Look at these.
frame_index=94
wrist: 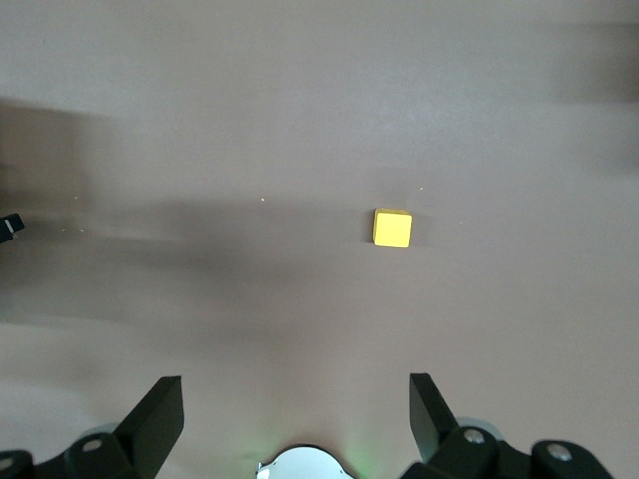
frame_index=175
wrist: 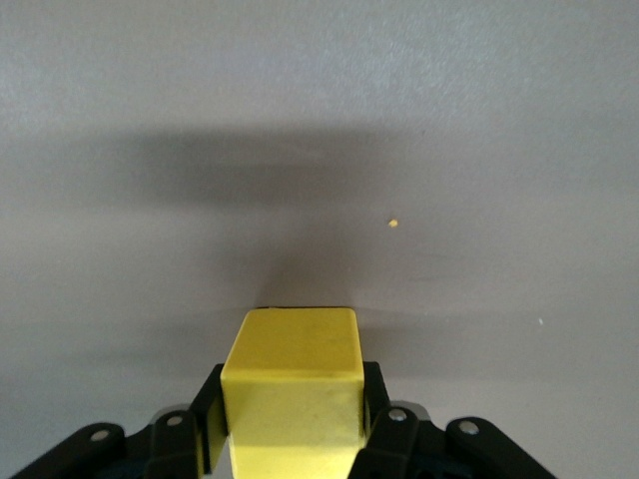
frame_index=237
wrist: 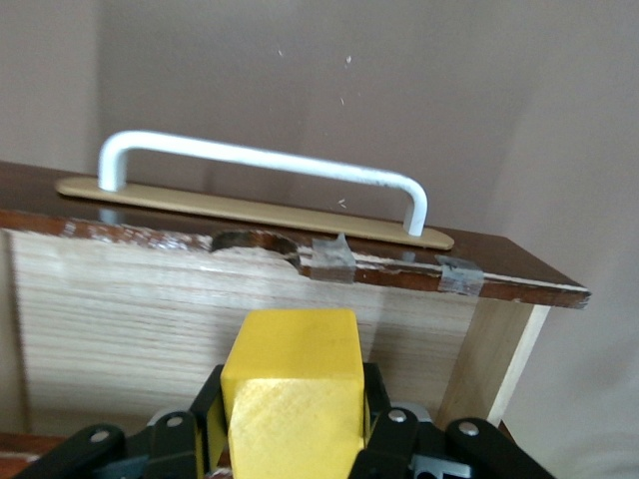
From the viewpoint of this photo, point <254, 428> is fourteen centimetres away.
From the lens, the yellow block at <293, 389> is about thirteen centimetres away.
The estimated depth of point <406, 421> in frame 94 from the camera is sixty-eight centimetres.
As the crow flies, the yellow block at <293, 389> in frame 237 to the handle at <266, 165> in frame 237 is eleven centimetres.
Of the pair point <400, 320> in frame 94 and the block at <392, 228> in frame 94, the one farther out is point <400, 320> in frame 94.
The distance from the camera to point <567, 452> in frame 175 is nineteen centimetres.
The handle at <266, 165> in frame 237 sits nineteen centimetres from the camera.
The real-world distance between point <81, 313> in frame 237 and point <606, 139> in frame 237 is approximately forty-five centimetres.
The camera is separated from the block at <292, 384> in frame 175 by thirteen centimetres.
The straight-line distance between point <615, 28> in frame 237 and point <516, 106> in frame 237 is nine centimetres.
